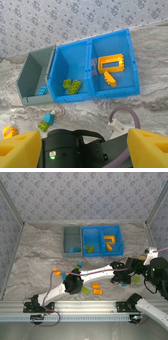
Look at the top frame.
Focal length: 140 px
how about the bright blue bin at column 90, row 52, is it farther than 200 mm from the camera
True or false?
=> True
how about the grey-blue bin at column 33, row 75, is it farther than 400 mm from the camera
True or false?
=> True
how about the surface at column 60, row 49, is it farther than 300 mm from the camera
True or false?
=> True
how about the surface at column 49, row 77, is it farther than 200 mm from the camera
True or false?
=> True
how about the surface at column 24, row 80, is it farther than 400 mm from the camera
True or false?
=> True
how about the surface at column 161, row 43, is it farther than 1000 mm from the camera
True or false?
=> False
